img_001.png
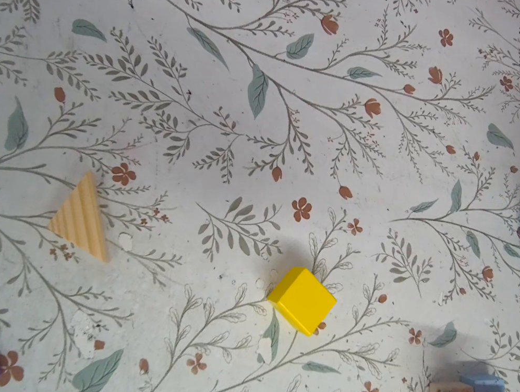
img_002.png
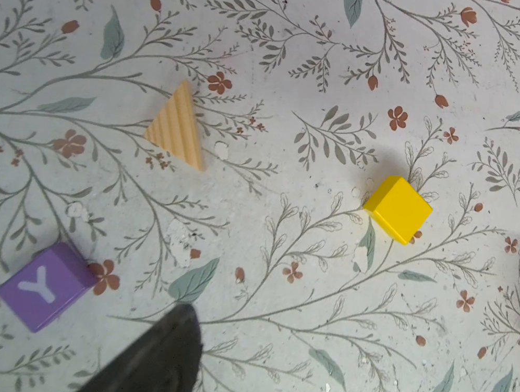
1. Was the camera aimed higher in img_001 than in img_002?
yes
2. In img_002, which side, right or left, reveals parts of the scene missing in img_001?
left
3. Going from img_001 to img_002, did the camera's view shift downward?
yes
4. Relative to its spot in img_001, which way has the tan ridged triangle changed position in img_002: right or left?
right
